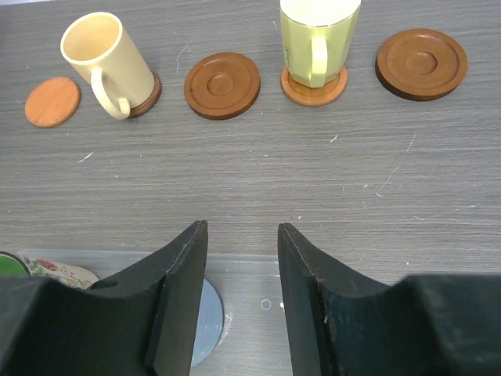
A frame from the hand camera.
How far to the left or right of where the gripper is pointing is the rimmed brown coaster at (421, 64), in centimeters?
23.2 centimeters to the right.

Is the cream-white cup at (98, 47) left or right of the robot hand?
Left.

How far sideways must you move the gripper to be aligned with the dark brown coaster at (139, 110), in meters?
0.151 meters to the left.

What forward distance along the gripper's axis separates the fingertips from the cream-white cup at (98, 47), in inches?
Approximately 13.0 inches.

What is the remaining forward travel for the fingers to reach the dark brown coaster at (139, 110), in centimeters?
Approximately 29.0 centimeters.

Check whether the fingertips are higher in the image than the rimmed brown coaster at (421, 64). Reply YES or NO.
NO.

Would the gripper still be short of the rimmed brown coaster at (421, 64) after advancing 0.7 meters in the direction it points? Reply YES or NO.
NO.

